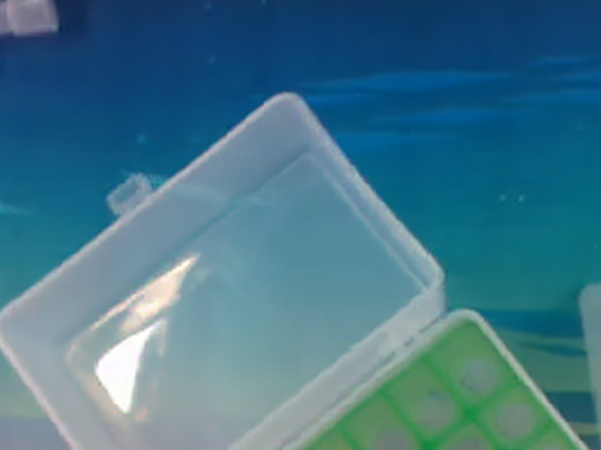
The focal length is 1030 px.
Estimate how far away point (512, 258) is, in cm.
44.6
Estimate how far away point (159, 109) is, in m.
0.43
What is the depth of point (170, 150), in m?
0.43
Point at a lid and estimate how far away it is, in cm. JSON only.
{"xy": [253, 288], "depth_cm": 43.9}
